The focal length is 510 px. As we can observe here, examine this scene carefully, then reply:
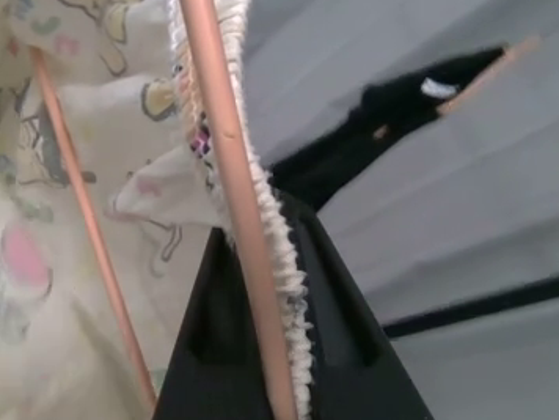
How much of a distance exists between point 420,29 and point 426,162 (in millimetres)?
305

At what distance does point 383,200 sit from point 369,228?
8.8cm

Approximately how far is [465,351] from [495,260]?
0.233 metres

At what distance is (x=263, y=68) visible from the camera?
59.20 inches

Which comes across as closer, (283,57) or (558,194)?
(558,194)

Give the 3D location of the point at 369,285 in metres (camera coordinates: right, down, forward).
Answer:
(0.237, 0.202, 1.389)

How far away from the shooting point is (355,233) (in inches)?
55.99

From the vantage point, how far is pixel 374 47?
1.275 meters

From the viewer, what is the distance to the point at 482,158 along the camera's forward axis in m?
1.171

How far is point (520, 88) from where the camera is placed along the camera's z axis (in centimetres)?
108.3

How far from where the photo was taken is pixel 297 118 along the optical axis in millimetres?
1459

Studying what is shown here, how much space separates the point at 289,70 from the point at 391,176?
420mm

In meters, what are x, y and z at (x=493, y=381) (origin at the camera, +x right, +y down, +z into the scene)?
(0.486, 0.392, 1.207)

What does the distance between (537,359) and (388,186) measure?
0.509 m

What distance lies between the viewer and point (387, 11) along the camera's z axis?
48.59 inches

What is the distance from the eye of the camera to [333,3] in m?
1.325

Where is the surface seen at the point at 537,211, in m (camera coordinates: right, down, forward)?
(0.519, 0.004, 1.090)

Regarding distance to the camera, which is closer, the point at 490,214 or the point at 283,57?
the point at 490,214

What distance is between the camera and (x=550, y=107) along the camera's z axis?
1055 millimetres

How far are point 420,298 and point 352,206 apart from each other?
0.294 m
